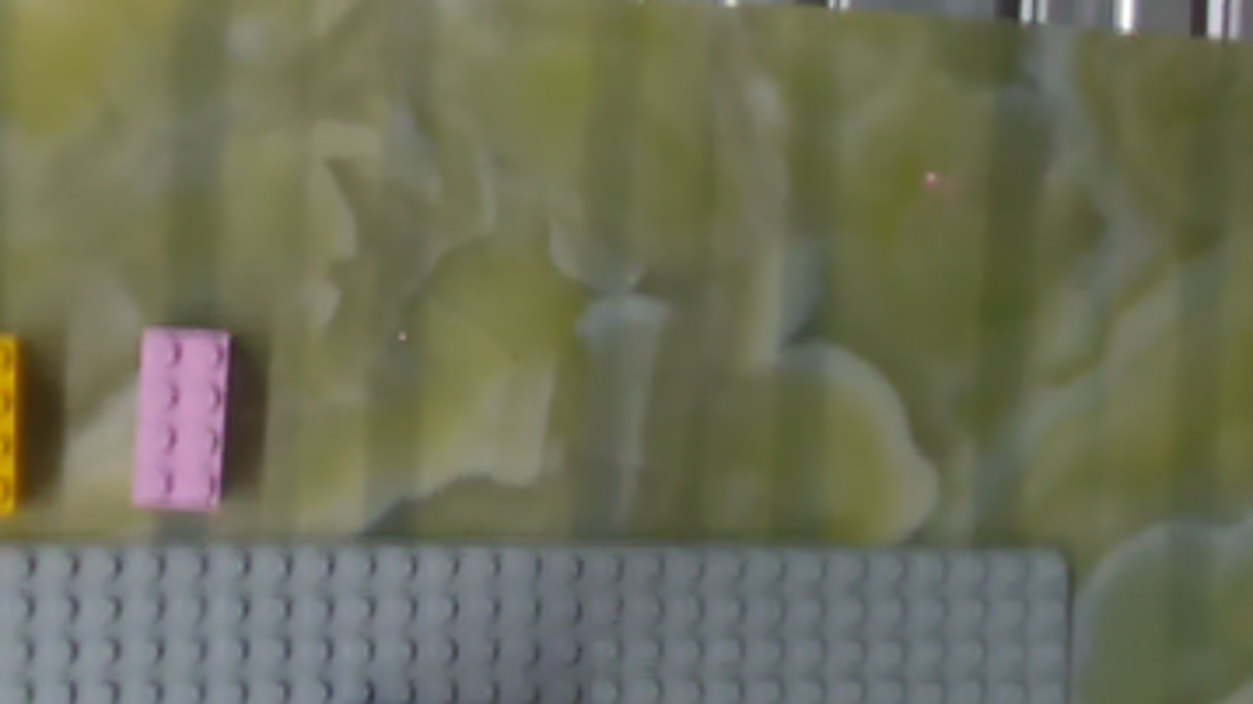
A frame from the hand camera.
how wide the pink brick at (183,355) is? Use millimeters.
~15 millimeters
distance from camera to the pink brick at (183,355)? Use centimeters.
~28.9 centimeters
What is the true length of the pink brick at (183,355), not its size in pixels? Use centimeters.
~3.3 centimeters
